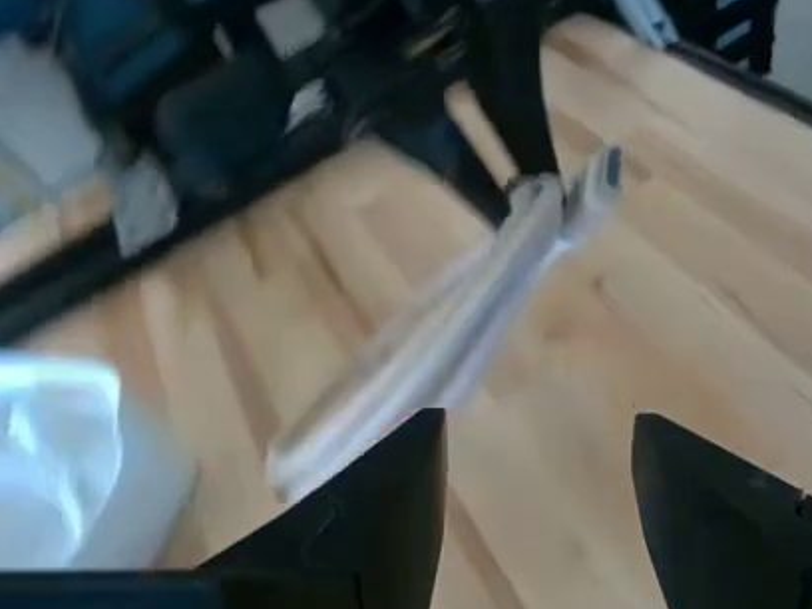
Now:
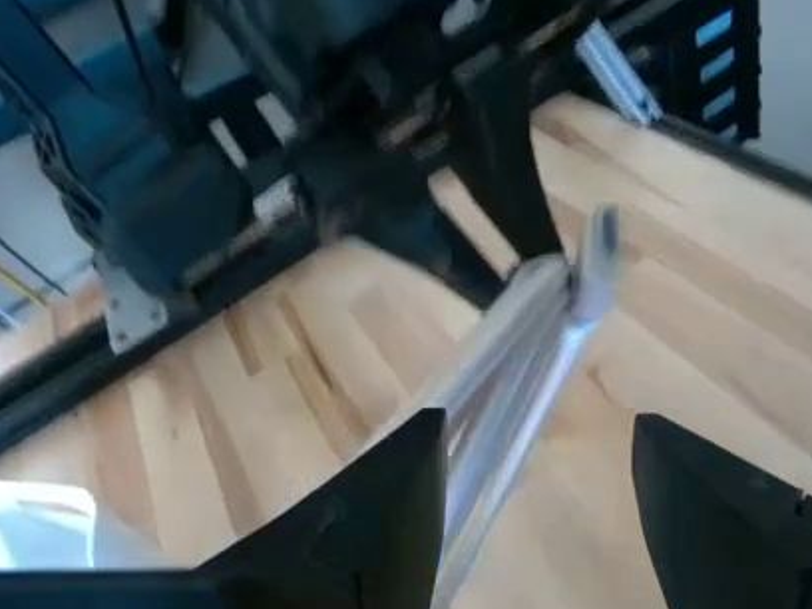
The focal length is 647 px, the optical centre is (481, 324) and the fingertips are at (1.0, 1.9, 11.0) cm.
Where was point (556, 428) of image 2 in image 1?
[554, 333]
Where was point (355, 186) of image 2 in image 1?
[388, 90]
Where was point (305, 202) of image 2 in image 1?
[335, 103]
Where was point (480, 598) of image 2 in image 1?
[480, 484]
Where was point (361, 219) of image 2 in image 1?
[387, 123]
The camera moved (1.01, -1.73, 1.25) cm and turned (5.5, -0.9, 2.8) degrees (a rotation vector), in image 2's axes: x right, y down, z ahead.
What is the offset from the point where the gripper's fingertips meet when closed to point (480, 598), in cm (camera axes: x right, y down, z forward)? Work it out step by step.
In image 1: (480, 484)
Lens distortion: small
With the camera's turn undone = (480, 484) rotated by (-5.5, 0.9, -2.8) degrees = (500, 551)
Disparity in y = 551 - 598 = -47 px
Pixels from centre = 551 - 324 = 227 px
Depth = (focal length * move down - pixels from centre * move ahead) / disparity = (647 * (-1.73) - 227 * 1.25) / (-47) = (-1119.31 - 283.75) / (-47) = -1403.06 / (-47) = 29.9 cm
Right of the camera = (x - centre x) * depth / focal length = (480 - 481) * 29.9 / 647 = 0.0 cm
Down from the camera = (y - centre y) * depth / focal length = (598 - 324) * 29.9 / 647 = 12.7 cm
Offset = (right, down, depth) - fingertips = (0.0, 12.7, 29.9) - (1.0, 1.9, 11.0) = (-1.0, 10.8, 18.9) cm
Between the fingers? no
